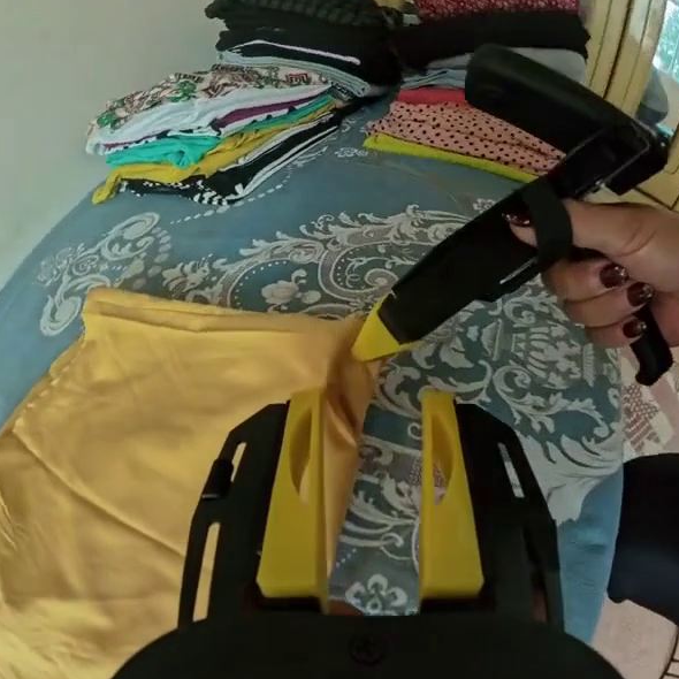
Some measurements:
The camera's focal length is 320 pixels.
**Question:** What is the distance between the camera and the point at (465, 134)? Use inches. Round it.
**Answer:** 23 inches

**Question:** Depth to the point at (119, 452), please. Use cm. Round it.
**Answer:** 27 centimeters

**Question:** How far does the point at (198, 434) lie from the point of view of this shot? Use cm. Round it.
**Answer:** 28 centimeters

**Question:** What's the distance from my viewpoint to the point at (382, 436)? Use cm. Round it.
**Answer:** 28 centimeters

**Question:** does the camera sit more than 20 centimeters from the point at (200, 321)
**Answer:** Yep

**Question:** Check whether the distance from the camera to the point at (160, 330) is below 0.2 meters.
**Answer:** Nope

